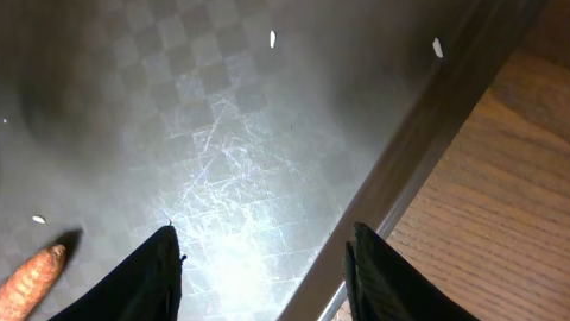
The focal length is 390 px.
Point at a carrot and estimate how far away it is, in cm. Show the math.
Pixel: (5, 309)
Edges: (6, 282), (33, 308)
Apparent size = √((33 − 6)² + (308 − 282)²) = 37 px
Real size ≈ 2.0 cm
Depth = focal length × real size ÷ apparent size = 390 × 2.0 ÷ 37 = 21.1 cm
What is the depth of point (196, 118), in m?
0.171
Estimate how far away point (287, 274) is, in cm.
16.9
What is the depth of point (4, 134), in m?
0.205
